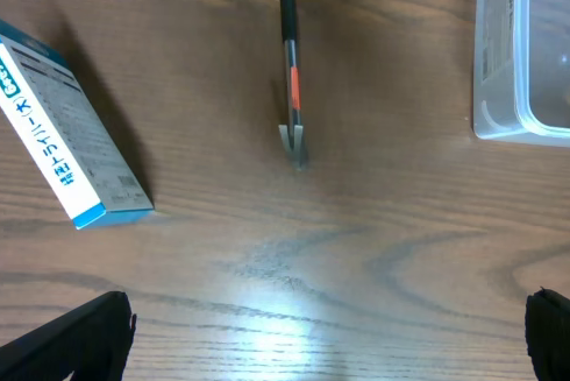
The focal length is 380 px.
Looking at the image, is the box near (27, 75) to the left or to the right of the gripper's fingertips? left
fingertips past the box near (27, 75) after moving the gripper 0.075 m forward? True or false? false
